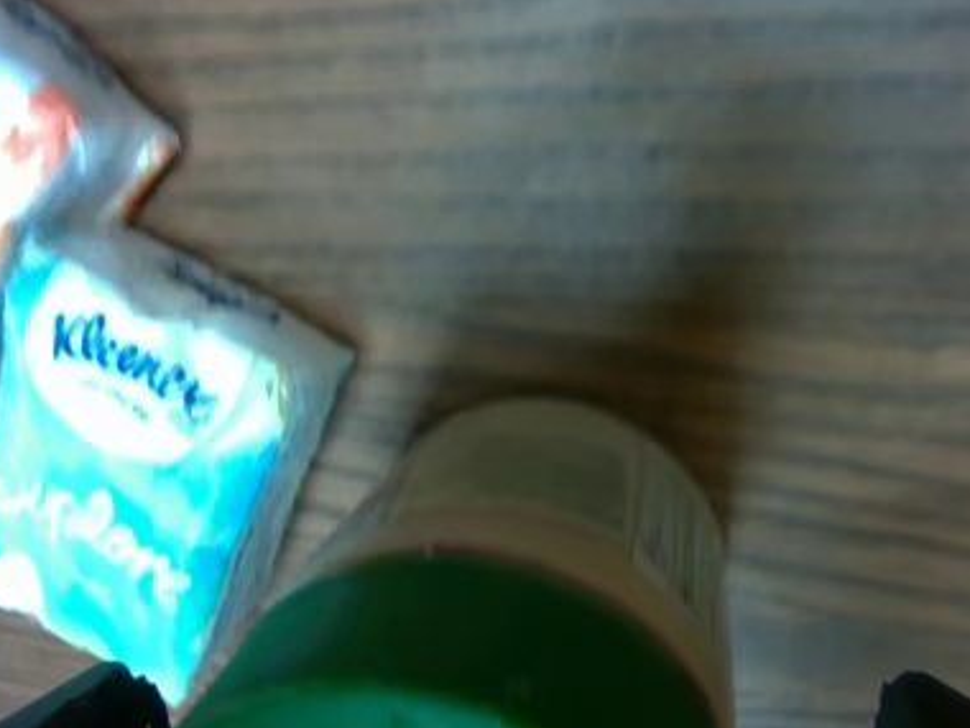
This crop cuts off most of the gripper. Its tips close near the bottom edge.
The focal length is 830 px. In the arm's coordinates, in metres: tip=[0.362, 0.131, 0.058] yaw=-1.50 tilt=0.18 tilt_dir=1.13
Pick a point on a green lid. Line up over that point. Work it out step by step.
Green lid: pixel (491, 693)
Going straight down, the gripper lands at: (532, 711)
Gap right in the picture ≈ -0.001 m
Gap up in the picture ≈ 0.016 m
Picture right, in the arm's axes = (cos(yaw), sin(yaw)) = (cos(-1.50), sin(-1.50)) = (0.071, -0.997)
Picture up, in the arm's axes = (-sin(yaw), cos(yaw)) = (0.997, 0.071)
Move = gap right × picture right + gap up × picture up = -0.001 × (0.071, -0.997) + 0.016 × (0.997, 0.071) = (0.016, 0.002) m
Target = tip + move = (0.362, 0.131) + (0.016, 0.002) = (0.378, 0.133) m
Length of the move = √(0.016² + 0.002²) = 0.016 m
Lined up to begin with (within 0.02 m)? 0.016 < 0.02, so yes
